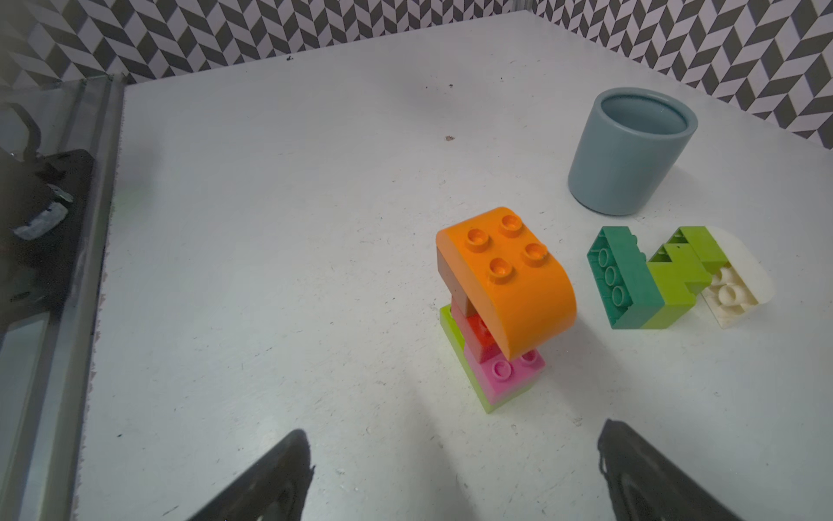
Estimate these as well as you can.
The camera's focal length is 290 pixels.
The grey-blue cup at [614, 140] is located 8.9 inches from the end effector's fingertips.
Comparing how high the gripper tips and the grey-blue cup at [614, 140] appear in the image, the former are lower.
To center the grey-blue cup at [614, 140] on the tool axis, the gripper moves 5.0 inches right and 2.9 inches up.
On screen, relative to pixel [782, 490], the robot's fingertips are higher.
